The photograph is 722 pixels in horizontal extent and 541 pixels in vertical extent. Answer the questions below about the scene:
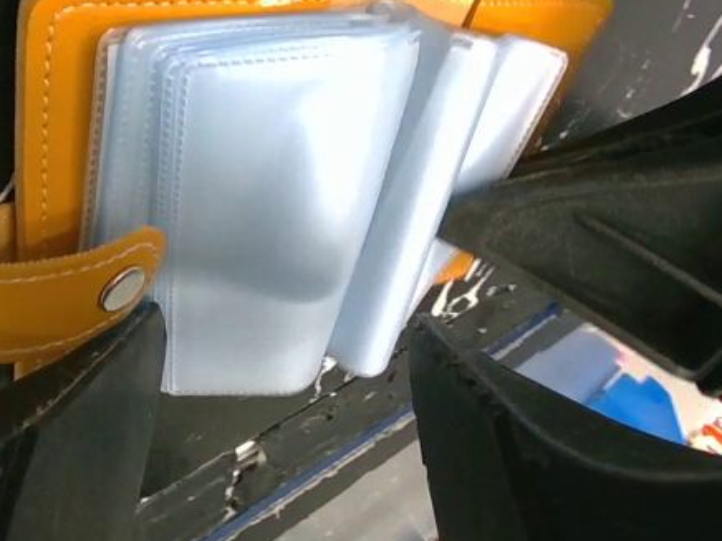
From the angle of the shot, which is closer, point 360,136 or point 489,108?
point 360,136

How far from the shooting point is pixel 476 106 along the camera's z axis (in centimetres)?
14.5

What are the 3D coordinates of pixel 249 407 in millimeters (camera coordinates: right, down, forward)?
(-39, 47, 224)

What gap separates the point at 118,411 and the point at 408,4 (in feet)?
0.325

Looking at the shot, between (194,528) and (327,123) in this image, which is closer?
(327,123)

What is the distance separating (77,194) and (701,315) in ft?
0.519

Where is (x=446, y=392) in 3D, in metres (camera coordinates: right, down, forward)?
(0.014, 0.021, 0.114)

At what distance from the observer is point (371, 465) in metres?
0.382

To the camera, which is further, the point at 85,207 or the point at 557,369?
the point at 557,369

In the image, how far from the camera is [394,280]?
0.166m

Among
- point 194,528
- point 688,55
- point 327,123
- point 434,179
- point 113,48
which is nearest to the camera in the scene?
point 113,48

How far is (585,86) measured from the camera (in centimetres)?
24.0

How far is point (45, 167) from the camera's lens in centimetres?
10.0

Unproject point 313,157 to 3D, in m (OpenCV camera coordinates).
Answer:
(-0.009, -0.022, 0.126)

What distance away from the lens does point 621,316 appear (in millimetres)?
186

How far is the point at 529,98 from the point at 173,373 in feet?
0.369

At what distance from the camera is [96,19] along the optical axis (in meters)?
0.090

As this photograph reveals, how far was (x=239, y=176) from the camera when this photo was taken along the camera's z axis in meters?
0.120

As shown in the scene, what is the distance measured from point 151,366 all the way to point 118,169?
4.7 cm

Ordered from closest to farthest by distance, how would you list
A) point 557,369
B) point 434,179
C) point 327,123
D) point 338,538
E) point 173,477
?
point 327,123
point 434,179
point 173,477
point 338,538
point 557,369

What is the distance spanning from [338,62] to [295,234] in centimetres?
3.7

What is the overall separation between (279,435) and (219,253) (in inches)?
5.93

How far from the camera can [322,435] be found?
30.0cm
